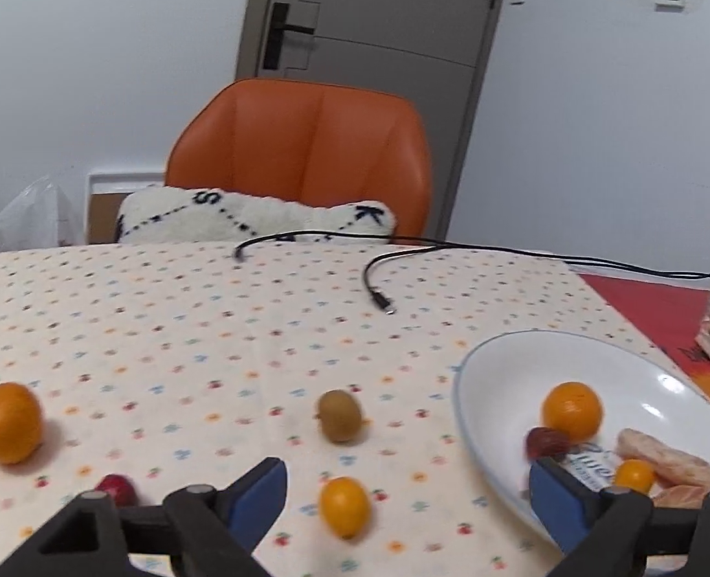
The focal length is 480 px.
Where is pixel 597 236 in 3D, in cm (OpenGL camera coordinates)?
(61.5, 15.0, -112.7)

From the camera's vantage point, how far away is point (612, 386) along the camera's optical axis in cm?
30.4

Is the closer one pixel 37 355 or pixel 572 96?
pixel 37 355

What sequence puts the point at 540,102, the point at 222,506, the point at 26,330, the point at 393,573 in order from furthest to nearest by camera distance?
the point at 540,102 → the point at 26,330 → the point at 393,573 → the point at 222,506

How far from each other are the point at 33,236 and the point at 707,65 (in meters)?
1.840

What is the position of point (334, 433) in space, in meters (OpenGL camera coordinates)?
(-0.012, -0.076, -0.248)

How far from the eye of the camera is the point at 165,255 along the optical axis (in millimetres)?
447

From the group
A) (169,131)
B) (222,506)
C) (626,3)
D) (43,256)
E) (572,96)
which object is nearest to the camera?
(222,506)

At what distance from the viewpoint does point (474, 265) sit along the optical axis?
1.737 ft

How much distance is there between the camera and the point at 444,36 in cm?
157.0

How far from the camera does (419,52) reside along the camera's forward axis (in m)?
1.582

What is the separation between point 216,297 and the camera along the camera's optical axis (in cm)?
38.6

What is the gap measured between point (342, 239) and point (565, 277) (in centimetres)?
27.0

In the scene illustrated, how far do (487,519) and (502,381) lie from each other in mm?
97

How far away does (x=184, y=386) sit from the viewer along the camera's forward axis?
279 mm

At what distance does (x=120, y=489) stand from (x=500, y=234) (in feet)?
5.004

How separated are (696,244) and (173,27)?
63.43 inches

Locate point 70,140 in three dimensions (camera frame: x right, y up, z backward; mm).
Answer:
(-989, 535, -1406)

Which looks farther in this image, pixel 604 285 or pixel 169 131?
pixel 169 131

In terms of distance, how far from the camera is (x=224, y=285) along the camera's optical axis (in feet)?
1.332

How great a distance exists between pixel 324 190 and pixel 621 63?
33.38 inches

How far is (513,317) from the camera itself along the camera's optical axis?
426 mm

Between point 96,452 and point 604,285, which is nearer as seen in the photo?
point 96,452
